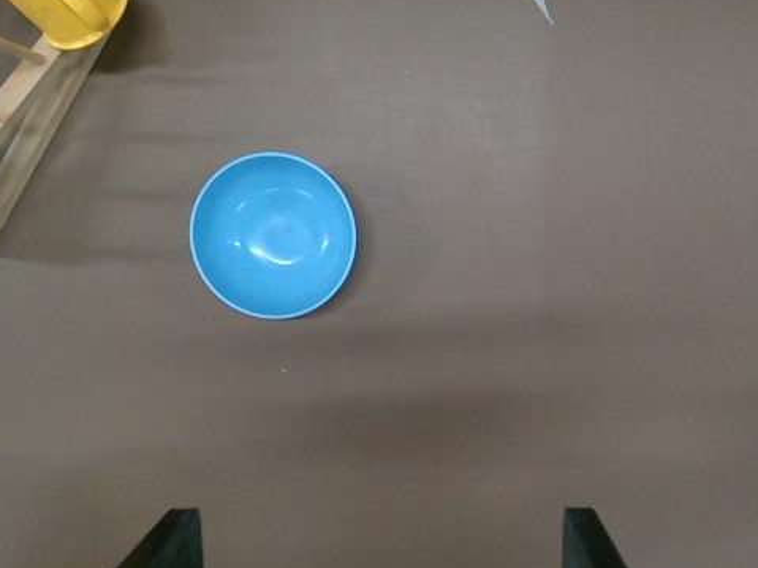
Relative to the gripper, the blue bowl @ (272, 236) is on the left.
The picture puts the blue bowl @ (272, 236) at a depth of 52.9 centimetres.
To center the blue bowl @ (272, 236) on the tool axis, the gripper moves 12.0 centimetres left and 7.6 centimetres up.
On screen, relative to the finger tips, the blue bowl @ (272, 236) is higher.
